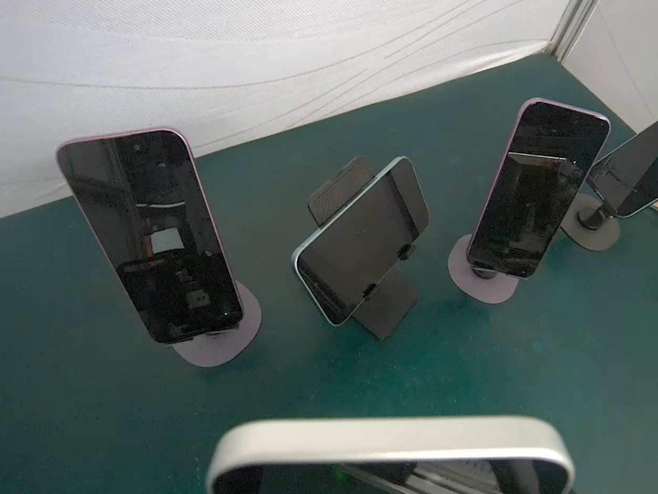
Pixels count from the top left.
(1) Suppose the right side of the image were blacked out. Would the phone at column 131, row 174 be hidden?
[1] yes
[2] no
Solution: 2
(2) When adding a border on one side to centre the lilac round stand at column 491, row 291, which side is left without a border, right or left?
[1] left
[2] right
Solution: 1
